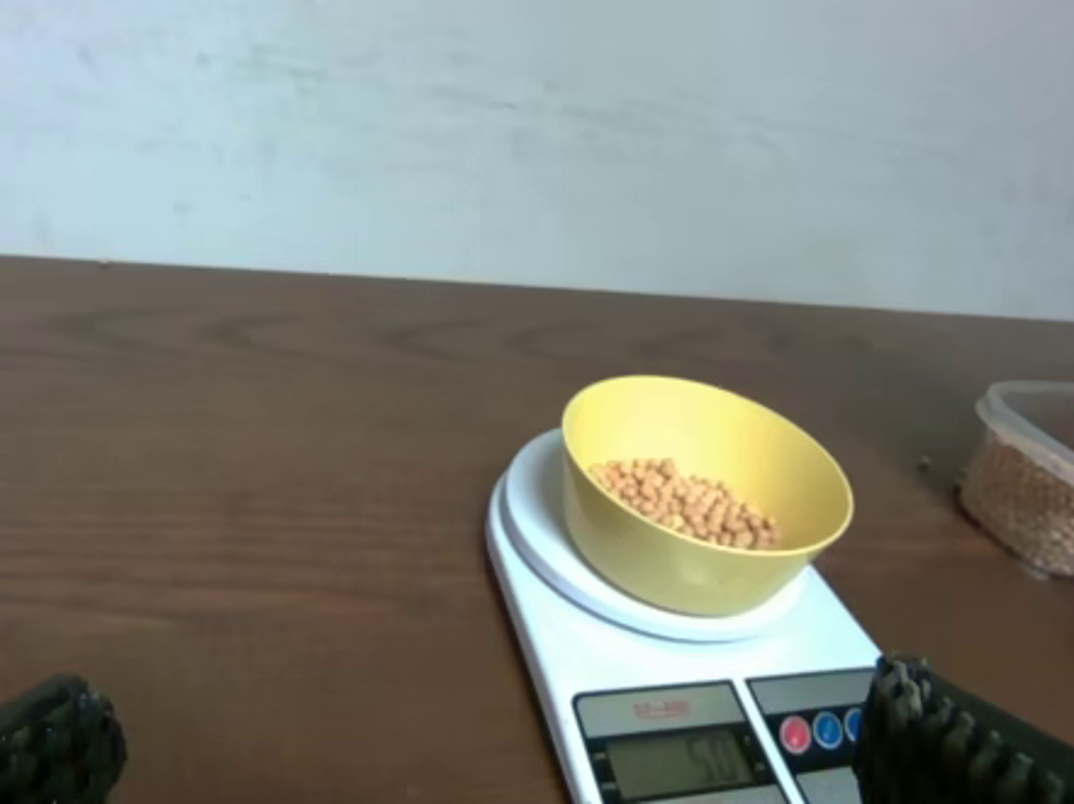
The width across the bowl near [639, 415] works out to 116 mm.
The scale near [705, 717] is at a depth of 289 mm.
